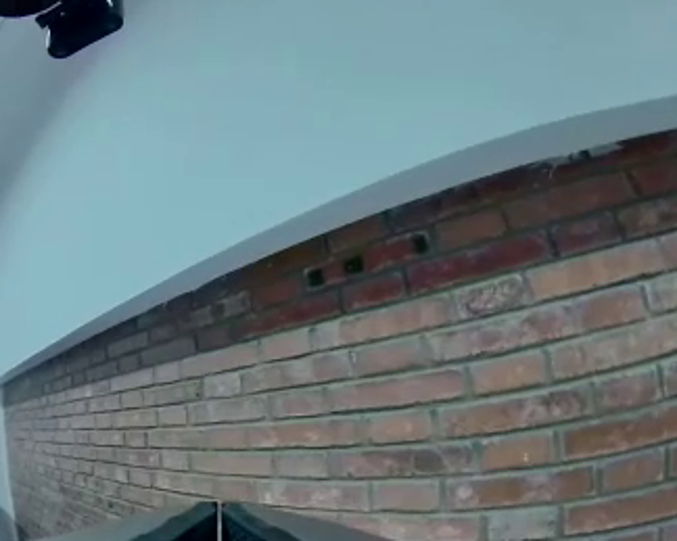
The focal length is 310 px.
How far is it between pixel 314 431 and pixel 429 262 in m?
0.358

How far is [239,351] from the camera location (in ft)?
2.093

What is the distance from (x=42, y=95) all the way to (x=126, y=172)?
1718 millimetres

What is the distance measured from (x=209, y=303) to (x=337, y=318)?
317mm

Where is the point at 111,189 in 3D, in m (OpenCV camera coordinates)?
(-0.610, -0.270, 0.753)

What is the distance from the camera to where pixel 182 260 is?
570 millimetres

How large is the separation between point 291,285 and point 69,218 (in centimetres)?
85.5

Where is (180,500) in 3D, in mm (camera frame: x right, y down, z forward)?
(-359, 568, 574)

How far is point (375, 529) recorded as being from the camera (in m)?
0.447

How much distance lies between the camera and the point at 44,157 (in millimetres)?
1129

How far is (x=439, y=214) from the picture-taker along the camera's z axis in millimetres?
579

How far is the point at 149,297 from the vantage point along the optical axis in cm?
63.8

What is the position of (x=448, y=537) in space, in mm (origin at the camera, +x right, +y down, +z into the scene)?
(213, 403, 414)

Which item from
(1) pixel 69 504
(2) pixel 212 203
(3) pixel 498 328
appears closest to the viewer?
(3) pixel 498 328

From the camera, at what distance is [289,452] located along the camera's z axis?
53.8 cm

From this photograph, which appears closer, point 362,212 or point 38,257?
point 362,212

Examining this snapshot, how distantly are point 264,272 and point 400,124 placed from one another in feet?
1.237

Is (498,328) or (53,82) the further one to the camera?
(53,82)

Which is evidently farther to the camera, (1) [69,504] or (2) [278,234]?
(1) [69,504]

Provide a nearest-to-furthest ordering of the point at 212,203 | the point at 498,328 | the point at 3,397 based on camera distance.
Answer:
the point at 498,328 → the point at 212,203 → the point at 3,397

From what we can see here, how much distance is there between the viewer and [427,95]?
18.92 inches

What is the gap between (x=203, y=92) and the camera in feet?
2.229

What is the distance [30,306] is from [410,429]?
1388 millimetres
